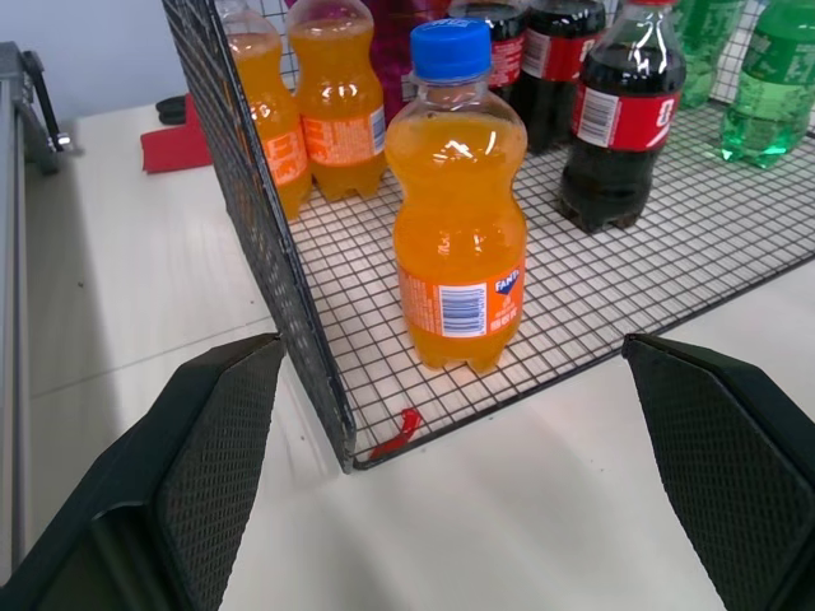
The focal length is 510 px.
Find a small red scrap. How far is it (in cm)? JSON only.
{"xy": [409, 421], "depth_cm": 24.7}
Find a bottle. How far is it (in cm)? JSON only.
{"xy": [457, 217], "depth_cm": 21.7}
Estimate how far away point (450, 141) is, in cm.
19.8
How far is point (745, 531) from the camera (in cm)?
6.7
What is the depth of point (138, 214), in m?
0.394
